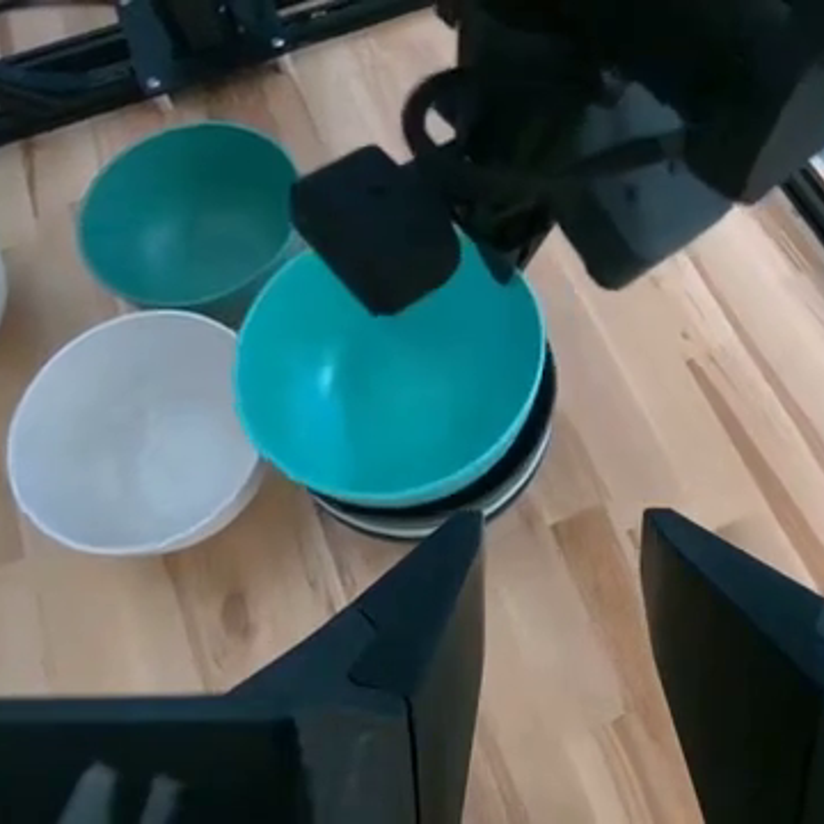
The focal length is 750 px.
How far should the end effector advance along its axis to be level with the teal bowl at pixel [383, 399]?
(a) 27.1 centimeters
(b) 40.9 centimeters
a
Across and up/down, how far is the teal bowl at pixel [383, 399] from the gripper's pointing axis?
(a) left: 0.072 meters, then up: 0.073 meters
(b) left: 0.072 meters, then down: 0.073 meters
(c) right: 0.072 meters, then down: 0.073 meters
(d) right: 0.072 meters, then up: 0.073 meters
b
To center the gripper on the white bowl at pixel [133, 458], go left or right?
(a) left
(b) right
a
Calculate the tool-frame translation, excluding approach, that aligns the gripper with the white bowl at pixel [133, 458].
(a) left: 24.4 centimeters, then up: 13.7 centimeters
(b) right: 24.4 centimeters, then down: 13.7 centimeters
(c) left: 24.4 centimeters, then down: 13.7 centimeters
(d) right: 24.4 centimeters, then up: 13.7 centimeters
c
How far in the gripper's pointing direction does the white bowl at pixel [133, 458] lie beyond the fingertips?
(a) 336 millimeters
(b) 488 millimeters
a
